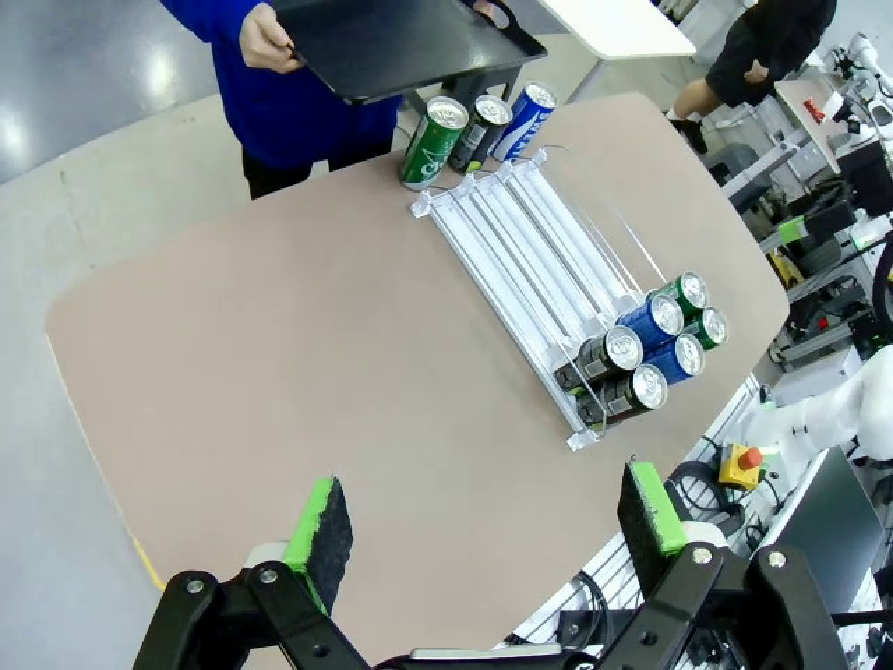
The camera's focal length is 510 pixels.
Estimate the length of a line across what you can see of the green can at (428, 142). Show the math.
Physical size ~ 5.0 cm
Opposite edges: (413, 135), (450, 152)
Size in the image = sqrt((450 - 413)**2 + (152 - 135)**2) = 41 px
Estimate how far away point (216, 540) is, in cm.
44.1
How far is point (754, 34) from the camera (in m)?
1.630
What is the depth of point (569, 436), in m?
0.622
